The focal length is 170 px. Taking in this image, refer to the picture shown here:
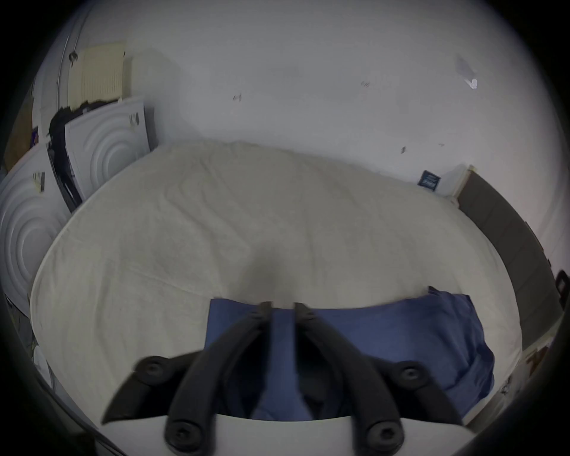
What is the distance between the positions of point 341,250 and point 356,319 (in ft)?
0.497

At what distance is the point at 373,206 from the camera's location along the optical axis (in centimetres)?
51.0

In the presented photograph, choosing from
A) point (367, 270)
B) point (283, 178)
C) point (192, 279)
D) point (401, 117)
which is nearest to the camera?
point (192, 279)

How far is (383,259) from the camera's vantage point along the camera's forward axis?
34.6 centimetres

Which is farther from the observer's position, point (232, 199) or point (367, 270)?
point (232, 199)

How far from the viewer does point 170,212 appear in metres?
0.347

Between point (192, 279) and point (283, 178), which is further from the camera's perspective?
point (283, 178)

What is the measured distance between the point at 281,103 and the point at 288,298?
882mm

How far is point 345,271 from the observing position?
12.17 inches

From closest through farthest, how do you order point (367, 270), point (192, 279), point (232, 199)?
point (192, 279) → point (367, 270) → point (232, 199)

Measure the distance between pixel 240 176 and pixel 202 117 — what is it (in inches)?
25.49

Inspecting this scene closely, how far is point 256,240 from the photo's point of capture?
332 mm

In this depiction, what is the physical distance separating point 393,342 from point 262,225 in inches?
13.66

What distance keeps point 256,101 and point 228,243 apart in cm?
80.2

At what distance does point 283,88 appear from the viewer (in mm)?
658

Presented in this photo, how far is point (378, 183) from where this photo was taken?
2.220ft

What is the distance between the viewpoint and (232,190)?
1.475 feet

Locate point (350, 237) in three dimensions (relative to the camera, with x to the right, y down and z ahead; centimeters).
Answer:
(15.5, 2.1, 38.2)

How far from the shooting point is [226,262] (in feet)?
0.928

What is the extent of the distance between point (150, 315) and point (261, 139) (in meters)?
0.926

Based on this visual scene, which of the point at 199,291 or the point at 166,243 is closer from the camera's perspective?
the point at 199,291

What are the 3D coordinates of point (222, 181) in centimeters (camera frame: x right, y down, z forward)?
(-19.1, -14.5, 48.0)

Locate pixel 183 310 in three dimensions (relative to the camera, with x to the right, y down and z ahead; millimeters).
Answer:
(-155, 123, 209)
